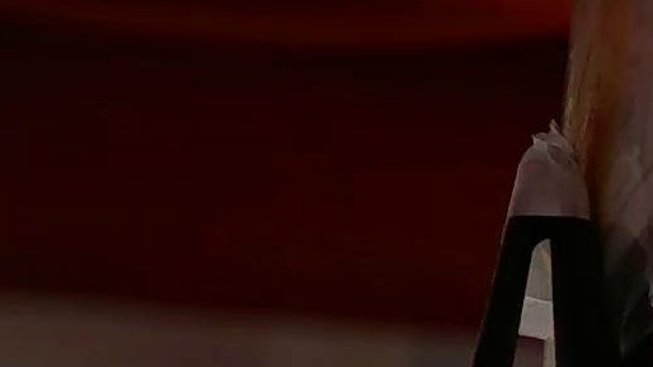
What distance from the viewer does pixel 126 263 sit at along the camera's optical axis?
25.0 centimetres

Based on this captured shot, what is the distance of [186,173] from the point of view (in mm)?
266

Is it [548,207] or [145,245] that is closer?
[548,207]

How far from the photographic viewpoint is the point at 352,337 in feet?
0.704

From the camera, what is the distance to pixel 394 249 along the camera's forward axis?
0.264 meters

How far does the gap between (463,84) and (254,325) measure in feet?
0.427

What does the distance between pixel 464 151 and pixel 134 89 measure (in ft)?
0.350

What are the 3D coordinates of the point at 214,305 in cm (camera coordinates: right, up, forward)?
(-3.0, -3.4, 24.7)

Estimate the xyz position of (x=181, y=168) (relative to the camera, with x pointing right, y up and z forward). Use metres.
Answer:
(-0.042, 0.005, 0.267)

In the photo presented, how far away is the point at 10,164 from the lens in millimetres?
258

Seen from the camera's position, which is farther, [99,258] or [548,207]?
[99,258]

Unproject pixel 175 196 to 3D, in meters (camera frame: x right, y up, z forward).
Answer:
(-0.043, -0.004, 0.262)

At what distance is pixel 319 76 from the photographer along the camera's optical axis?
0.291m

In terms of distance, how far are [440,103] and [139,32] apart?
0.100 metres

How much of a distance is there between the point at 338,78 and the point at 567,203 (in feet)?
0.580

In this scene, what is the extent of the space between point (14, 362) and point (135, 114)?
0.095 m

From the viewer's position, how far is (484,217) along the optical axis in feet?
0.898

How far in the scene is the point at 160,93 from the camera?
278 millimetres

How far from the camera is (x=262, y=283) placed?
0.252 m

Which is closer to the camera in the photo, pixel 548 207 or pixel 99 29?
pixel 548 207

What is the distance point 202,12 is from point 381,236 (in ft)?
0.300
